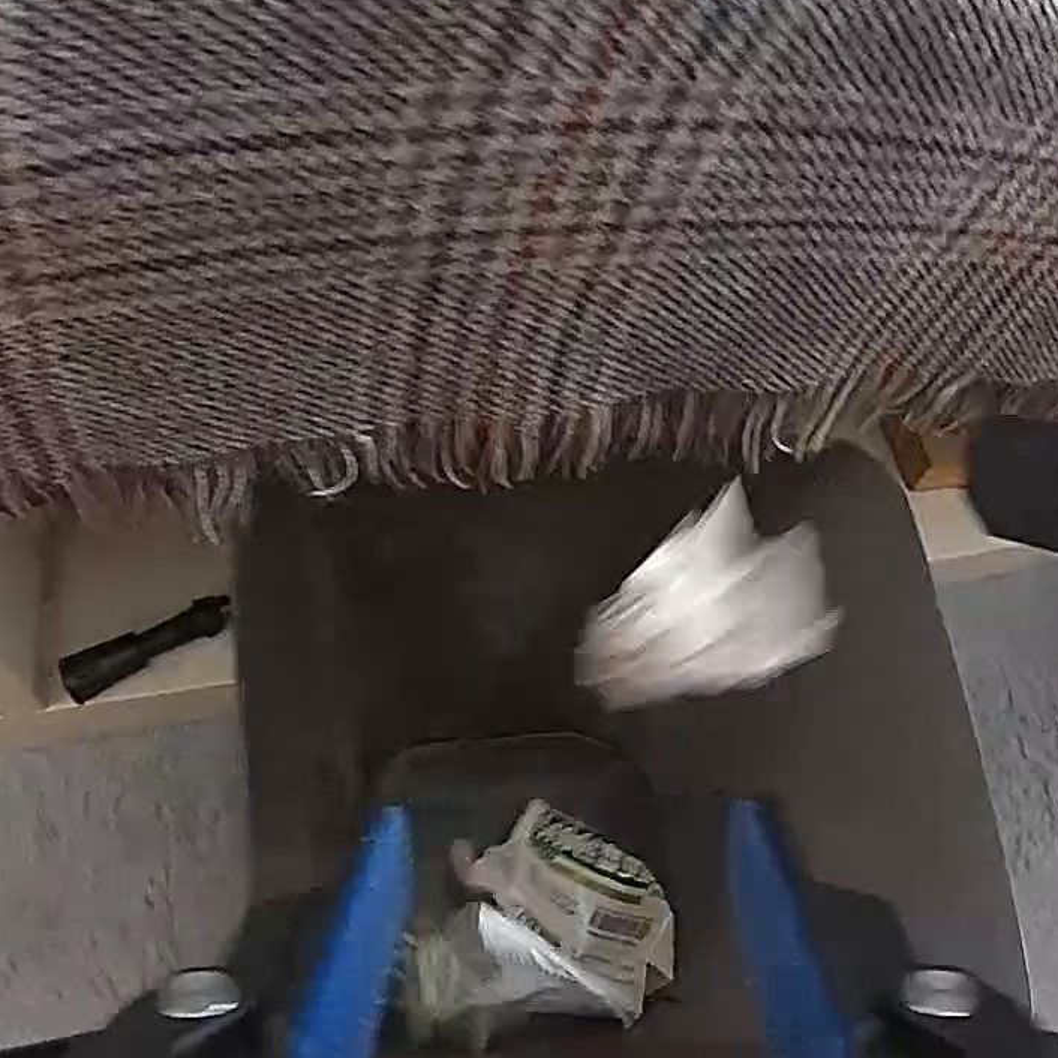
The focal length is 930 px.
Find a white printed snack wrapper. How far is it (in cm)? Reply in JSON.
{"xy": [720, 606], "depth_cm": 24.2}
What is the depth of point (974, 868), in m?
0.223
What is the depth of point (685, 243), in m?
0.180
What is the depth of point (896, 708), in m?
0.241
